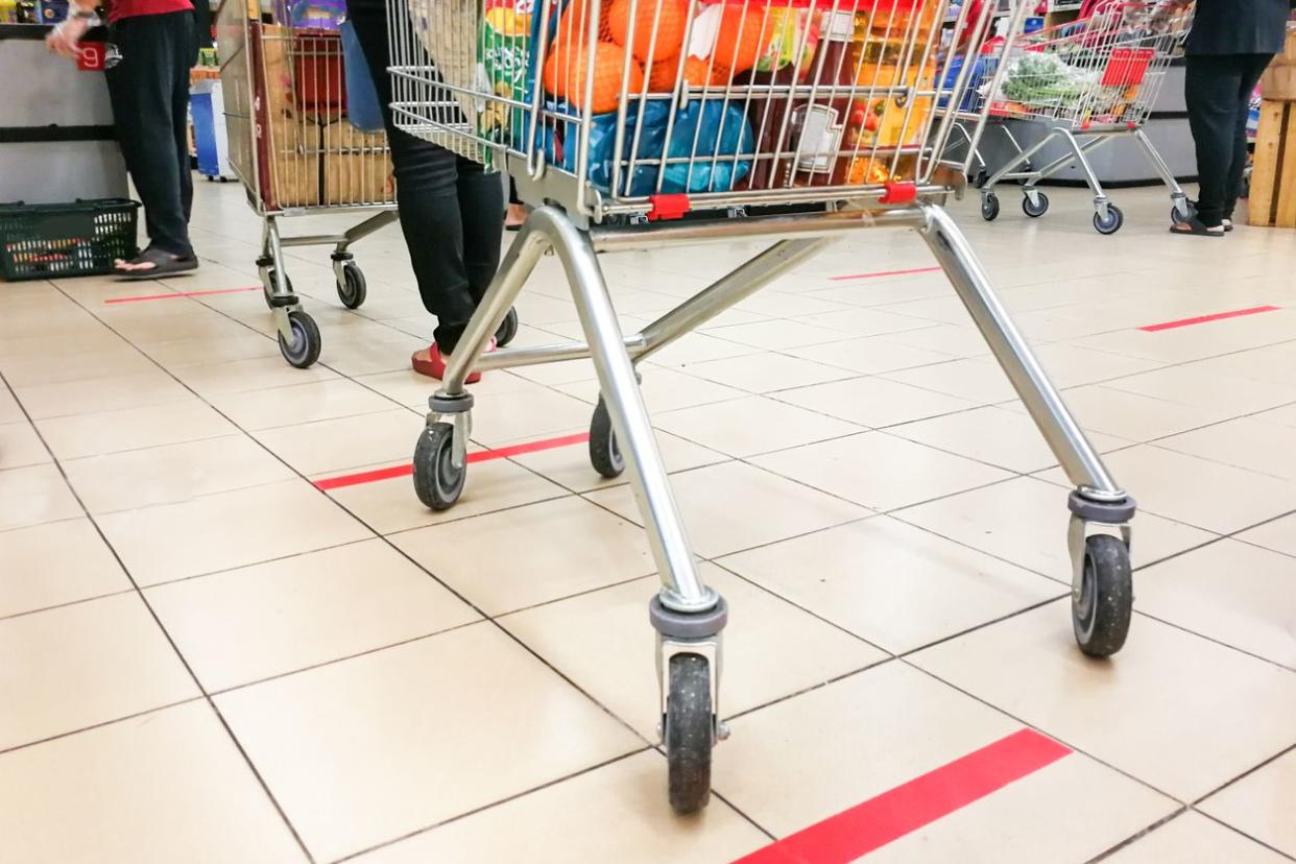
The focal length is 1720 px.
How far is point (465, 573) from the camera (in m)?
2.142
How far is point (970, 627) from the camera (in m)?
2.015
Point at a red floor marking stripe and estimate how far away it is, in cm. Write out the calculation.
Location: (471, 459)
Edges: (315, 487), (588, 435)
Span in pixels = √((588 - 315)² + (487 - 435)²) = 278 px
Real span ≈ 40.2 cm
Distance from the camera = focal length × real span / span in pixels = 1720 × 40.2 / 278 = 248.7 cm
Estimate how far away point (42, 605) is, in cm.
204.8
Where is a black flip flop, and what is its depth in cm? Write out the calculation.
Location: (159, 266)
Edges: (113, 271), (197, 259)
Span in pixels = √((197 - 113)² + (271 - 259)²) = 85 px
Real span ≈ 20.9 cm
Distance from the camera = focal length × real span / span in pixels = 1720 × 20.9 / 85 = 422.9 cm
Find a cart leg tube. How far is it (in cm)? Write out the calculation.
Location: (1017, 359)
Edges: (925, 209), (1106, 499)
Span in pixels = √((1106 - 925)² + (499 - 209)²) = 342 px
Real span ≈ 38.9 cm
Distance from the camera = focal length × real span / span in pixels = 1720 × 38.9 / 342 = 195.6 cm
